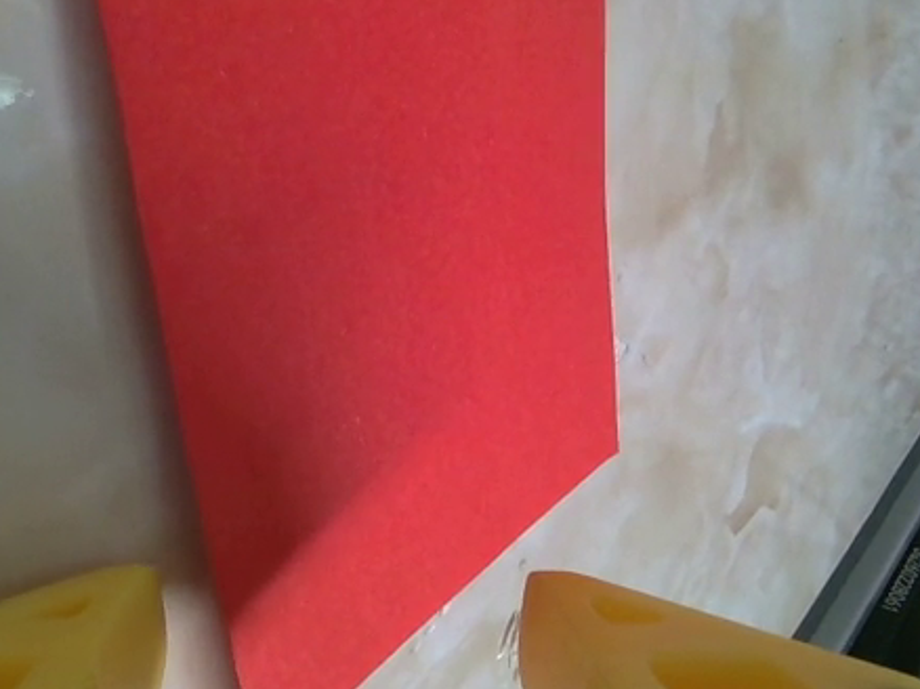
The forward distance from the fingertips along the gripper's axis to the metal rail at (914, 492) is 0.21 meters.
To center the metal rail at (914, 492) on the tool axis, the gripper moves 0.24 meters to the right and 0.15 meters down.
